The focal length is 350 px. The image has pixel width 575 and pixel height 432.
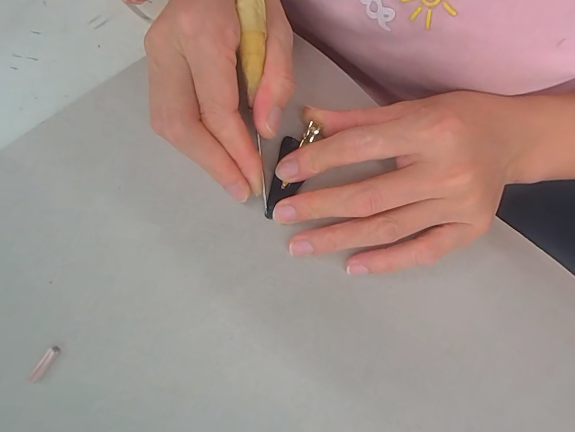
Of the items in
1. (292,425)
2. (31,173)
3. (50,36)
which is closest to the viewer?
(292,425)

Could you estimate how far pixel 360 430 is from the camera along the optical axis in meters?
0.178

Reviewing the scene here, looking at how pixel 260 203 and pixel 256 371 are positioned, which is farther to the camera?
pixel 260 203

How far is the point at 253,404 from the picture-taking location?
0.181 meters

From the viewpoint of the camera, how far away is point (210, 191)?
0.674ft

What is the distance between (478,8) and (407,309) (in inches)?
5.98

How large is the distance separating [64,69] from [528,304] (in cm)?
31.5

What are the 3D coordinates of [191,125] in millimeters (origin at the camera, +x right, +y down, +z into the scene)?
(-46, -43, 166)

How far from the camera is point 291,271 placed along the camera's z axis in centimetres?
19.8

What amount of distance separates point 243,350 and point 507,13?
0.672 ft

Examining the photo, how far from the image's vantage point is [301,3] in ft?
0.723

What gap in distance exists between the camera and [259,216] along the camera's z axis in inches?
8.04

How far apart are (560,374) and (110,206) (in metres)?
0.267

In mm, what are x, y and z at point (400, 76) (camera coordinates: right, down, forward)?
(77, -95, 236)

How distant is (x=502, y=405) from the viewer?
0.606 ft

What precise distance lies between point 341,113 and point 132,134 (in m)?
0.129

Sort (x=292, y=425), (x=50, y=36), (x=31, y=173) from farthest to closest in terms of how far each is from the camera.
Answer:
(x=50, y=36) → (x=31, y=173) → (x=292, y=425)

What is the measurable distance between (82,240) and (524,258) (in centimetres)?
25.6

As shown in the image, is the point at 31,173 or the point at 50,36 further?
the point at 50,36

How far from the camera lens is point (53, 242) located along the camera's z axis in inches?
7.77

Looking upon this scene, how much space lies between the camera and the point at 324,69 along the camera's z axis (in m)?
0.243

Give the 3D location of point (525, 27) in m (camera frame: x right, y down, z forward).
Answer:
(0.106, -0.084, 0.155)
